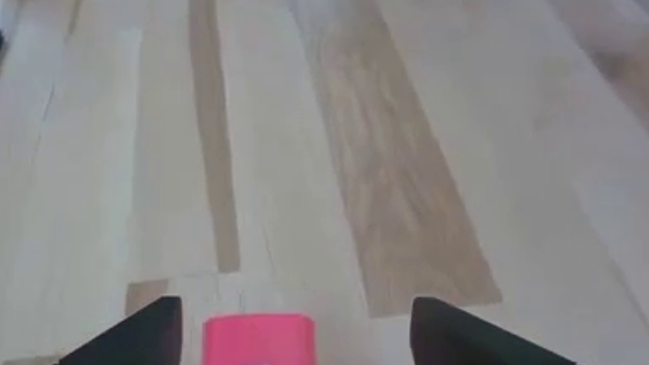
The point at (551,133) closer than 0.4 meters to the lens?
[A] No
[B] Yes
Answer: [B] Yes
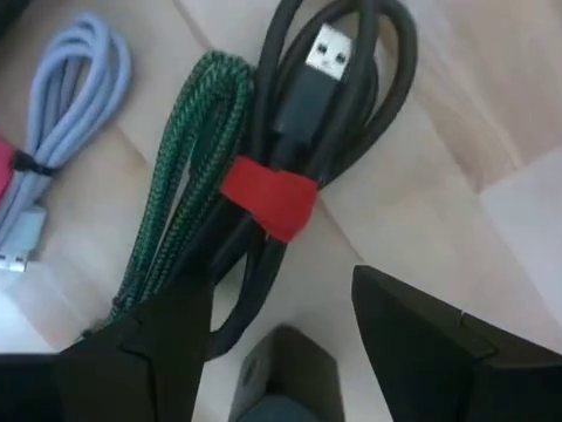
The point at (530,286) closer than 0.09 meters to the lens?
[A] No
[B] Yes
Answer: [A] No
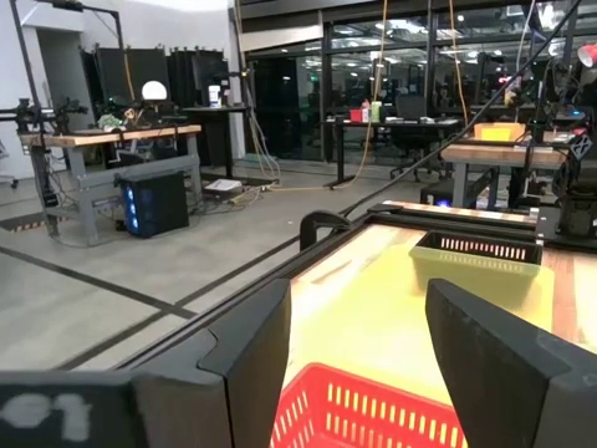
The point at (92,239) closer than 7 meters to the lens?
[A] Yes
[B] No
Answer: [A] Yes
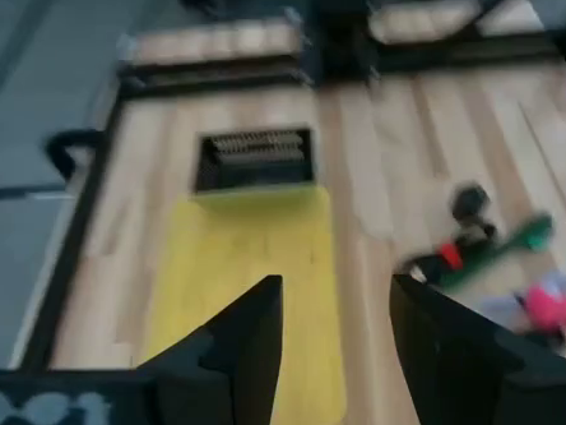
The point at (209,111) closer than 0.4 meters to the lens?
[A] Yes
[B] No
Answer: [B] No
